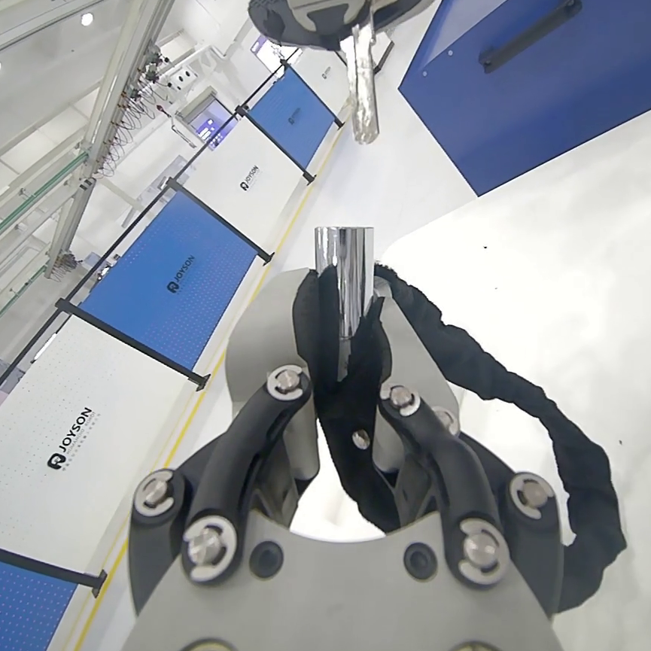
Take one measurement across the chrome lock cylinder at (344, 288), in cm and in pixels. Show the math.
True size ≈ 4.8 cm
Endpoints: (344, 226), (344, 375)
Apparent size = 375 - 226 = 149 px
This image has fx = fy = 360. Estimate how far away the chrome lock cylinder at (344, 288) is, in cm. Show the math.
Distance = focal length × true size / apparent size = 360 × 4.8 / 149 = 11.6 cm
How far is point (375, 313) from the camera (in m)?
0.115
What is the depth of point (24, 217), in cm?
431.9
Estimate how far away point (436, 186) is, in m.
2.094
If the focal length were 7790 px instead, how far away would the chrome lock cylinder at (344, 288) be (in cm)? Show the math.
Distance = focal length × true size / apparent size = 7790 × 4.8 / 149 = 251.0 cm
